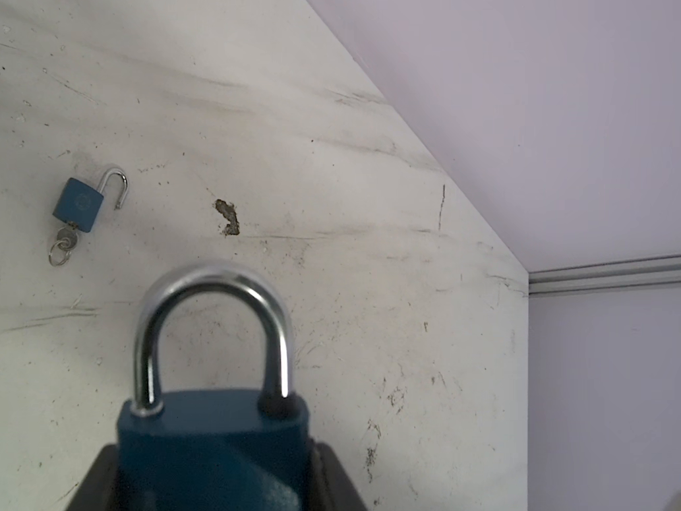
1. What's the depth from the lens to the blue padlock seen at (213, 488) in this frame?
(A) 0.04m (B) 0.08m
B
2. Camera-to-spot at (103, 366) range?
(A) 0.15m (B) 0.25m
B
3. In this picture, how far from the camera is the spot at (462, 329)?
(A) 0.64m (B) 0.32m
A
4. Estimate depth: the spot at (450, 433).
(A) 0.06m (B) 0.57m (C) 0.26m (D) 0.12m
B
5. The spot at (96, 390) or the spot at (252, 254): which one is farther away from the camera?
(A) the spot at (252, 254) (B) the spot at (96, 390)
A
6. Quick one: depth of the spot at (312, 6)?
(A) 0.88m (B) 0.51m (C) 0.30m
B
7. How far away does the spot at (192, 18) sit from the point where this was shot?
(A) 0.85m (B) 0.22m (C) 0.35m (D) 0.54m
C
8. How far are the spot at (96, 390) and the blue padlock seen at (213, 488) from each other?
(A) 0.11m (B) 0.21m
B
